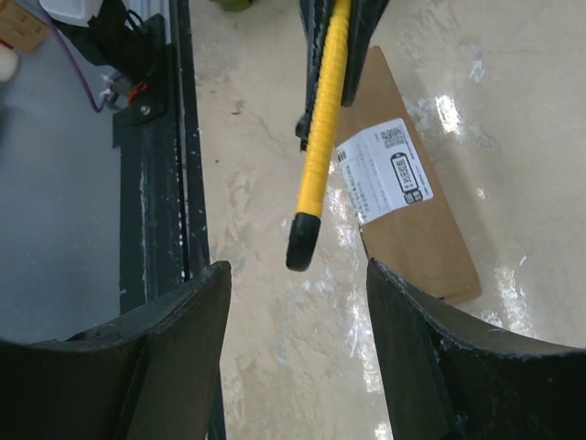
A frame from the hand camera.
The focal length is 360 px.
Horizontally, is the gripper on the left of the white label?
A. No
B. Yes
B

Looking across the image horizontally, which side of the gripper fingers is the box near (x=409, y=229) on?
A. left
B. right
B

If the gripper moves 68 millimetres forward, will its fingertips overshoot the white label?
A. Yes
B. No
B

